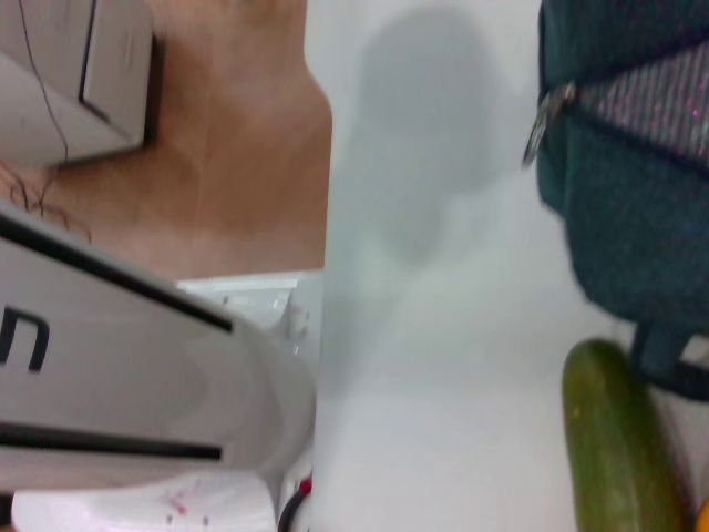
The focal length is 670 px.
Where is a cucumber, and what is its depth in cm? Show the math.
Pixel: (626, 482)
Edge pixels: (568, 444), (661, 433)
Span in pixels = √((661 - 568)² + (444 - 433)²) = 94 px
Physical span ≈ 4.2 cm
Distance = focal length × physical span / span in pixels = 670 × 4.2 / 94 = 29.9 cm
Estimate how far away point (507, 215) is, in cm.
39.7
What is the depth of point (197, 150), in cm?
175.1
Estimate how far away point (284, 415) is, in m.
0.888
